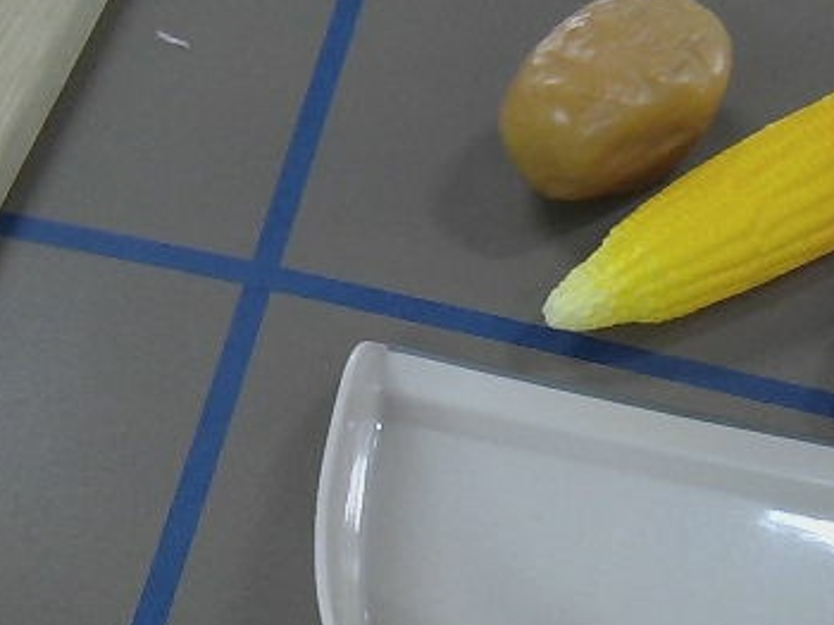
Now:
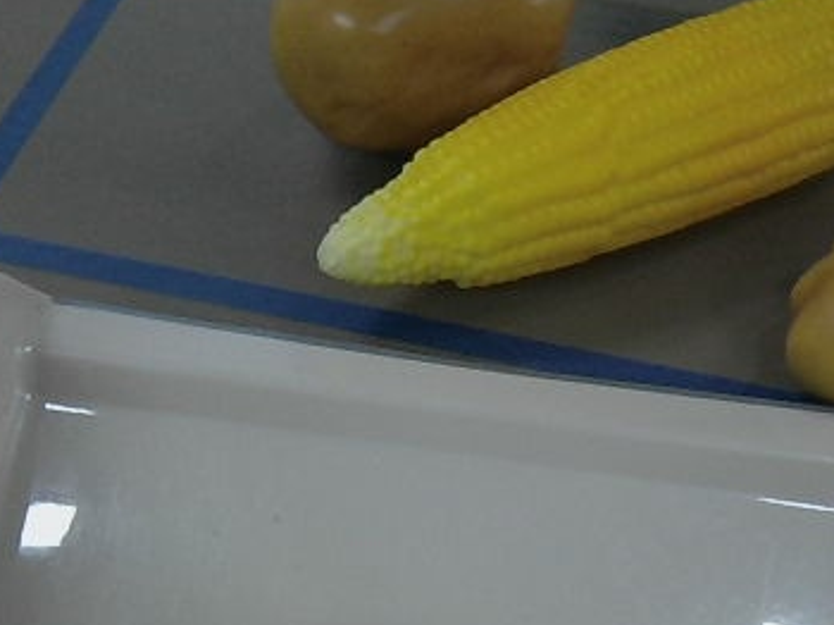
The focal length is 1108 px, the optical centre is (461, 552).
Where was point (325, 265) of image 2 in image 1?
[550, 321]
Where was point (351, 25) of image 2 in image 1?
[567, 121]
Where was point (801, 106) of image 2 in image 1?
out of view
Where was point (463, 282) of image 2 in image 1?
[641, 322]
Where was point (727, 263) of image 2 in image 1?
[828, 287]
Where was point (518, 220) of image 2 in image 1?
[686, 288]
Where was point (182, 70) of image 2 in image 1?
[411, 105]
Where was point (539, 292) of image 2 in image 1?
[690, 316]
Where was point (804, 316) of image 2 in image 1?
out of view
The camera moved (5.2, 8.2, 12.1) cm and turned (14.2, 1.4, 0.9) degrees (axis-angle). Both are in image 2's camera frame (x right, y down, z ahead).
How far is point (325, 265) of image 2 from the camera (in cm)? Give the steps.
Same point in image 1: (550, 321)
Lens distortion: small
With the camera's turn undone = (550, 321) rotated by (-14.2, -1.4, -0.9) degrees = (520, 598)
Disparity in y = 598 - 265 = 333 px
Pixels from centre = 598 - 552 = 46 px
Depth = (focal length * move down - pixels from centre * move ahead) / disparity = (1108 * 8.2 - 46 * 12.1) / 333 = (9085.6 - 556.6) / 333 = 8529 / 333 = 25.6 cm
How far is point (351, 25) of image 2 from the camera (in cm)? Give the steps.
Same point in image 1: (567, 121)
Lens distortion: small
With the camera's turn undone = (567, 121) rotated by (-14.2, -1.4, -0.9) degrees = (530, 414)
Disparity in y = 414 - 25 = 389 px
Pixels from centre = 414 - 552 = -138 px
Depth = (focal length * move down - pixels from centre * move ahead) / disparity = (1108 * 8.2 - (-138) * 12.1) / 389 = (9085.6 - (-1669.8)) / 389 = 10755.4 / 389 = 27.6 cm
